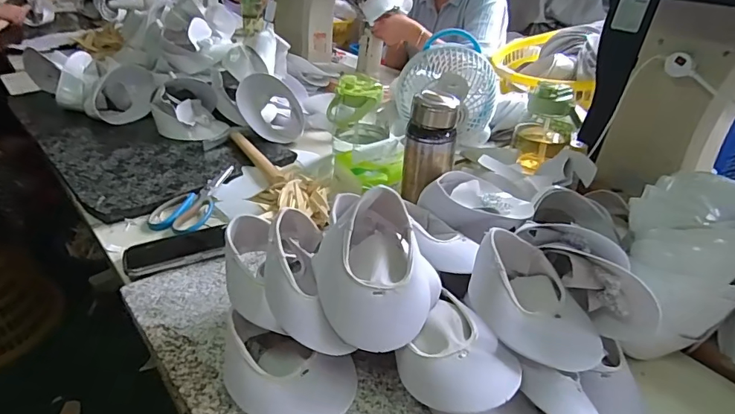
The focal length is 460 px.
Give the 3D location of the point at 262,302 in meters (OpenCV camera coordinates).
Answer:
(-0.114, 0.104, 0.506)

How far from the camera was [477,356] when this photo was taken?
18.25 inches

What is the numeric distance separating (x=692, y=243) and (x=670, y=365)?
156 mm

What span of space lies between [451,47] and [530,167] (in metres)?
0.310

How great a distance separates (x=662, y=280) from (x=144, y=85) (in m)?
1.084

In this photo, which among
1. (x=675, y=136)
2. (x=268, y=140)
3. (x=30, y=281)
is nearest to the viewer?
(x=675, y=136)

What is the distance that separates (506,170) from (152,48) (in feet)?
2.831

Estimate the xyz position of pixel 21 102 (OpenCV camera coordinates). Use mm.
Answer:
(-868, -262, 1165)

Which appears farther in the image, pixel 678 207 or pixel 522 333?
pixel 678 207

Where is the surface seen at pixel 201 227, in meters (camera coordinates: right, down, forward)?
(-0.267, 0.033, 0.747)

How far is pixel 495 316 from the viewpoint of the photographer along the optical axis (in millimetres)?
481

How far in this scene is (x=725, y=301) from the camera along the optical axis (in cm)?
55.1

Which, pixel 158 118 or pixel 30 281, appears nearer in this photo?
pixel 158 118

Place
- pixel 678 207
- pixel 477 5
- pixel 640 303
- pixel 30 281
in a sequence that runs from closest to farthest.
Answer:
pixel 640 303, pixel 678 207, pixel 477 5, pixel 30 281

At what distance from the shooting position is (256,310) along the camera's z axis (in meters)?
0.508

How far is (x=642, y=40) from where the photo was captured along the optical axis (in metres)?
0.794

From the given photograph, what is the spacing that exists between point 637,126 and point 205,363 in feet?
2.589

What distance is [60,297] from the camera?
1.598m

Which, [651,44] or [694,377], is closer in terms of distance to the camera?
[694,377]

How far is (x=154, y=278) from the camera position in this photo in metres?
0.636

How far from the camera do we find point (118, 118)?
3.494ft

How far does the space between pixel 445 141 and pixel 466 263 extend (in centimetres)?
20.1

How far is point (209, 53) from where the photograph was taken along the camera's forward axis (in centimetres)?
103.1
